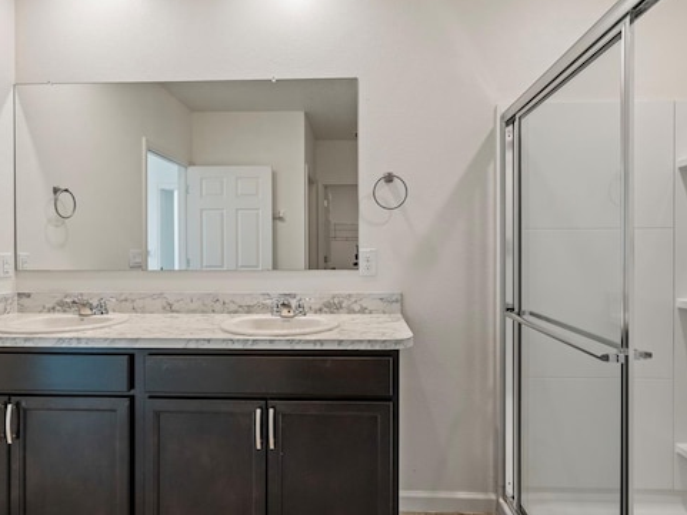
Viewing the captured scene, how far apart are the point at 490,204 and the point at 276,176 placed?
1.01 meters

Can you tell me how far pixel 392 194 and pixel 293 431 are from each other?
3.69 feet

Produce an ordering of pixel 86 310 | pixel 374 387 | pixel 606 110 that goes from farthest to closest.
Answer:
pixel 86 310 → pixel 374 387 → pixel 606 110

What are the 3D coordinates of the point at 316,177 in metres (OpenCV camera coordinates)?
(-0.13, -0.38, 2.14)

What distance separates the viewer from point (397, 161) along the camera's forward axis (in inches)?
83.6

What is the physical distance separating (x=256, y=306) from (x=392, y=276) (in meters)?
0.65

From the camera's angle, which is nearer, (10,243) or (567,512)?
(567,512)

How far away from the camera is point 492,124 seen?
2.10 metres

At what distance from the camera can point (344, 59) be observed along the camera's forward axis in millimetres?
2122

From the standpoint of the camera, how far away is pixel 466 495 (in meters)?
2.12

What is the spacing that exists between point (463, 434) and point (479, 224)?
978 mm

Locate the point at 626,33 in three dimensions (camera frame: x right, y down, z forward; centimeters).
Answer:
(71, -56, 113)

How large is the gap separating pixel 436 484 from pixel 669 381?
44.1 inches

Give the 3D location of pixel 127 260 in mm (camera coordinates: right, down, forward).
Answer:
(-1036, 13, 2200)

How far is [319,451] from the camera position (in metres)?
1.55

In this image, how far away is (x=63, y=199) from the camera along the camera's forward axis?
2.22 metres

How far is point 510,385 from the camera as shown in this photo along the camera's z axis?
2.00 m

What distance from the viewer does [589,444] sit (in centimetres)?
146

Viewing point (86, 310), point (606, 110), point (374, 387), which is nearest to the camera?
point (606, 110)

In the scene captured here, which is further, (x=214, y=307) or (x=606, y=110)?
(x=214, y=307)

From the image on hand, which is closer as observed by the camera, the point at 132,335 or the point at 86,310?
the point at 132,335

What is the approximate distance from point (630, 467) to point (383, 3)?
2.04 m

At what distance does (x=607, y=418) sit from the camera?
135 centimetres
